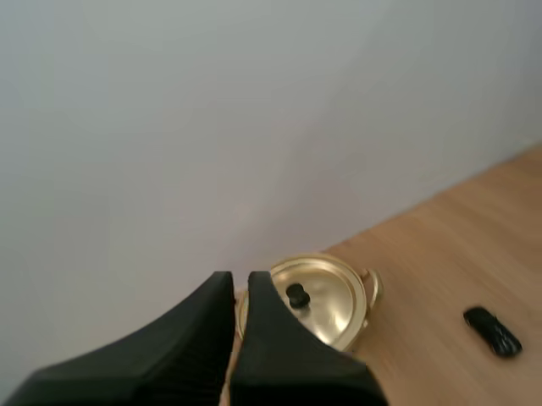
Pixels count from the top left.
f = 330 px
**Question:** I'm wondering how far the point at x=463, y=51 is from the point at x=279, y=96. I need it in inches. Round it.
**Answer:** 11 in

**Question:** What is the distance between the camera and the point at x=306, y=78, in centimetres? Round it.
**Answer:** 42 cm

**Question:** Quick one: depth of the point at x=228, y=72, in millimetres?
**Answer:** 385 mm

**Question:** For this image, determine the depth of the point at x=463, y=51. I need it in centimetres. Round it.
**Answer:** 48 cm

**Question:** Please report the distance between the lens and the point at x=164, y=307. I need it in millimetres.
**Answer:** 538 mm

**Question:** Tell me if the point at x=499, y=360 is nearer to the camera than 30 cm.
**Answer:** no

